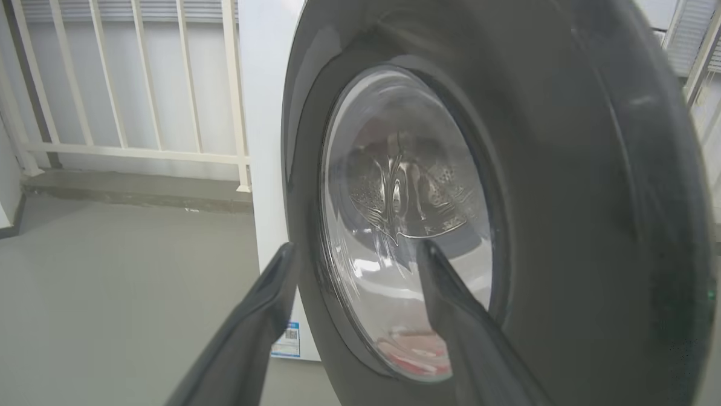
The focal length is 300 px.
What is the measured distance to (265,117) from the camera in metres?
0.477

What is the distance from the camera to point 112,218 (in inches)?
54.22

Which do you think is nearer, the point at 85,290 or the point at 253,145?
the point at 253,145

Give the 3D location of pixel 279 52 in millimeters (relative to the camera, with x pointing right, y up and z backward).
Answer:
(-118, 222, -446)

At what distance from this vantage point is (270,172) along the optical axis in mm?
509

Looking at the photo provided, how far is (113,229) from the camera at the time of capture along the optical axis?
50.62 inches

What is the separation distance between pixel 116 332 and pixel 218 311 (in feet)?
0.847

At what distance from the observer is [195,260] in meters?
1.089

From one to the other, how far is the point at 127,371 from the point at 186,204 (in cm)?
97.8

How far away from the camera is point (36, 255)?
3.491 feet

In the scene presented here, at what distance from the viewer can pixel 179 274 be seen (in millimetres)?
999

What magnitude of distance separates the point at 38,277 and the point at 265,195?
3.469 ft

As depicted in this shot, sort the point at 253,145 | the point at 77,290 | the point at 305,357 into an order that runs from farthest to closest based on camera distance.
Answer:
1. the point at 77,290
2. the point at 305,357
3. the point at 253,145

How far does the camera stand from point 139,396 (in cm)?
58.3

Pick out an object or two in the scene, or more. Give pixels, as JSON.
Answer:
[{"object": "white barred railing", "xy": [135, 152]}]

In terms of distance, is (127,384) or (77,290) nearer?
(127,384)

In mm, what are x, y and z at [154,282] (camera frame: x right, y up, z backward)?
(-685, -266, -949)

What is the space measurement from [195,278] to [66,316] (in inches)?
13.70
